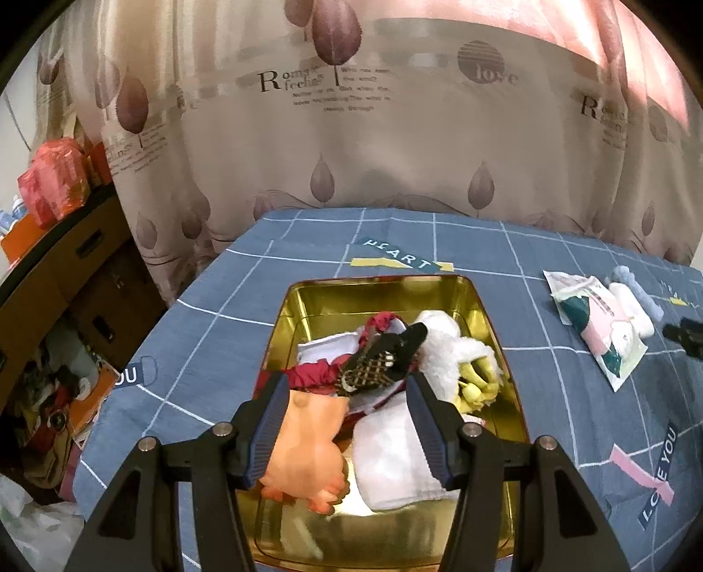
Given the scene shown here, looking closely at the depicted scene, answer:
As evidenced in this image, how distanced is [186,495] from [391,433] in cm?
17.2

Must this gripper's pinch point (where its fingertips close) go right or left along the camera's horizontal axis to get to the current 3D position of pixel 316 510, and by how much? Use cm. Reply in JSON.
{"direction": "left", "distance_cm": 1.8}

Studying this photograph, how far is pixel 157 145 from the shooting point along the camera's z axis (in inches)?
15.71

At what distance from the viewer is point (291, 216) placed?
48.3cm

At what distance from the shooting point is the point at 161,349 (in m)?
0.260

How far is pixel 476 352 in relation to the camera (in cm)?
16.5

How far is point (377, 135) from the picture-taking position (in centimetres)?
37.1

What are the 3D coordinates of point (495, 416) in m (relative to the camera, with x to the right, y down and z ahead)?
(0.112, 0.085, 0.168)

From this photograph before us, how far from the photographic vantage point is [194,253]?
63.0 centimetres

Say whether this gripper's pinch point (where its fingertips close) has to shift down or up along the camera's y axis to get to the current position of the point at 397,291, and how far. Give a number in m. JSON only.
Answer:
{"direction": "up", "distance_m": 0.046}

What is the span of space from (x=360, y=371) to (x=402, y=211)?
365 millimetres

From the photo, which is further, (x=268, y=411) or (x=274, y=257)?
(x=274, y=257)

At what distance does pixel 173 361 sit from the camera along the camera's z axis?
0.824ft

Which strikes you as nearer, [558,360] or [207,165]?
[558,360]

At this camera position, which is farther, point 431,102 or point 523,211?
point 523,211

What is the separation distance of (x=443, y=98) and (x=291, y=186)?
1.055ft

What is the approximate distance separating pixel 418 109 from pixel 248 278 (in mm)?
361

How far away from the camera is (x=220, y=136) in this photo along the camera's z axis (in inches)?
15.45

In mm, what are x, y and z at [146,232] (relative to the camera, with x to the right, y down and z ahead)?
(-438, -154, 455)

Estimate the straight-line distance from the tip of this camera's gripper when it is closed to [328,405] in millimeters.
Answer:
35

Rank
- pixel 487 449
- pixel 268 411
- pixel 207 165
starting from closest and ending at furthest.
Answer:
pixel 487 449
pixel 268 411
pixel 207 165

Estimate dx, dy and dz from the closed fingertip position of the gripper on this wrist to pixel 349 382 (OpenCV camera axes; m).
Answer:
(0.002, 0.013, 0.028)

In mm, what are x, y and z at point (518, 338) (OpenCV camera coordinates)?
(174, 35, 233)

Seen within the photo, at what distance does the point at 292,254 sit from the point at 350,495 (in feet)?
1.068

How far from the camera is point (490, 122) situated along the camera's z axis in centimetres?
31.2

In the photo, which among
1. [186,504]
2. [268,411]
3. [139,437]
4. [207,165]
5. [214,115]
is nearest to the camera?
[268,411]

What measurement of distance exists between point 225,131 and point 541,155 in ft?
1.844
